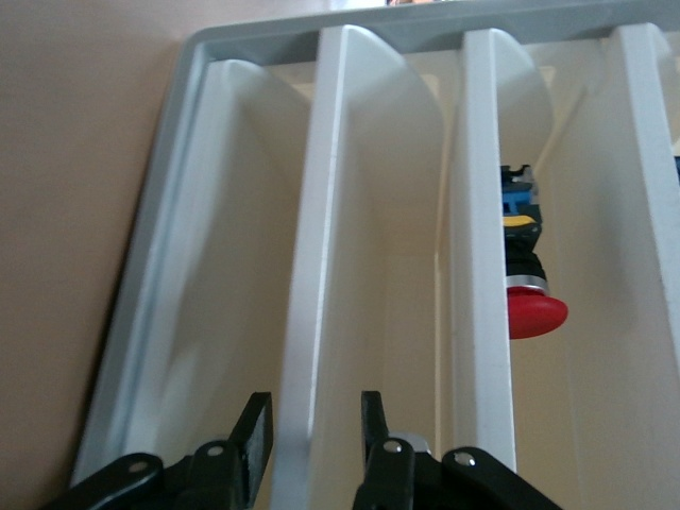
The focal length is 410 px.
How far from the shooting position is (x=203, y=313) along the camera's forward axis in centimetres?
20.6

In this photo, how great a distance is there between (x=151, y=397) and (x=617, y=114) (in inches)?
9.24

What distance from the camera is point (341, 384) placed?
0.635 feet

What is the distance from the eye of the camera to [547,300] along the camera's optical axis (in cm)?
16.7

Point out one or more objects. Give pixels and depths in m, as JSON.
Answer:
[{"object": "cabinet", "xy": [328, 214], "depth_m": 0.167}]

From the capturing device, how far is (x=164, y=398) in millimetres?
177

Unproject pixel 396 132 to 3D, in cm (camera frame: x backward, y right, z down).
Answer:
(-23.6, 3.1, -7.3)

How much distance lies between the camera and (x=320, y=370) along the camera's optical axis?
6.07 inches

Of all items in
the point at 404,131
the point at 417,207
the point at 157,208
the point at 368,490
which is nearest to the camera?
the point at 368,490

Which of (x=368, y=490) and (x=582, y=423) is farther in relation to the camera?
(x=582, y=423)

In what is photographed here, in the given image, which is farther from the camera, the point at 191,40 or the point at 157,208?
the point at 191,40

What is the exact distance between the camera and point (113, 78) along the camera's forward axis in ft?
0.560

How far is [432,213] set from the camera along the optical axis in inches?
12.08

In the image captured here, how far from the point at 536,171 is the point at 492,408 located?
163 mm

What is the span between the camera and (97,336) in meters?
0.168

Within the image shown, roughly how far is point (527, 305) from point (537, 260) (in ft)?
0.079

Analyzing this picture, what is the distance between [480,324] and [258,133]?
0.599 feet

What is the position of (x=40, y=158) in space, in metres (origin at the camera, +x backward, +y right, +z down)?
(-0.140, -0.104, -0.035)
